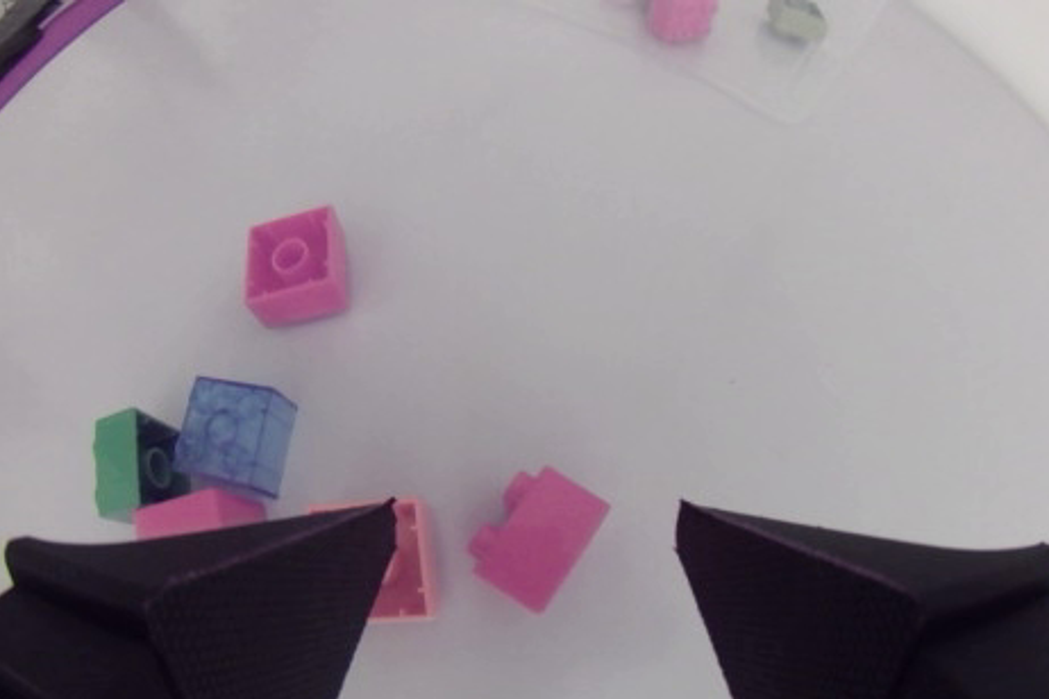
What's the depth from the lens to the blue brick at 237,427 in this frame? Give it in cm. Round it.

13 cm, roughly.

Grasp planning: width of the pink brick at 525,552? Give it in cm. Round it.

That'd be about 2 cm.

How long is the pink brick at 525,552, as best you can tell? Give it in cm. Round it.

My estimate is 3 cm.

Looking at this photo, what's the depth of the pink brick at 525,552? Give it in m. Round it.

Somewhere near 0.12 m.

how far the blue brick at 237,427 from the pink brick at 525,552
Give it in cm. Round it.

Around 9 cm.

